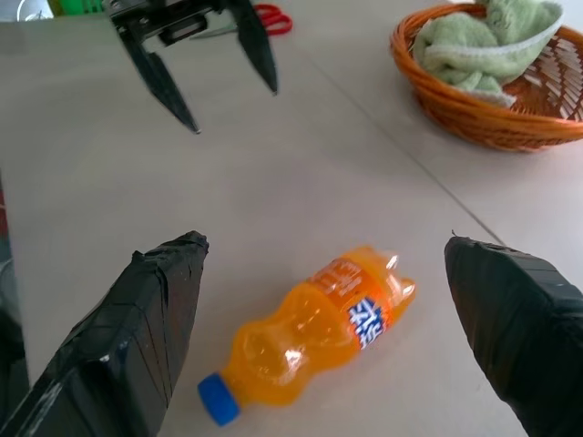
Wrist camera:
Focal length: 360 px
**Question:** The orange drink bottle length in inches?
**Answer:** 5.6 in

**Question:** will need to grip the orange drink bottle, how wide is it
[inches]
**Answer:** 1.9 in

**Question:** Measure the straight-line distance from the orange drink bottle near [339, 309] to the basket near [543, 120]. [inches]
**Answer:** 11.0 in

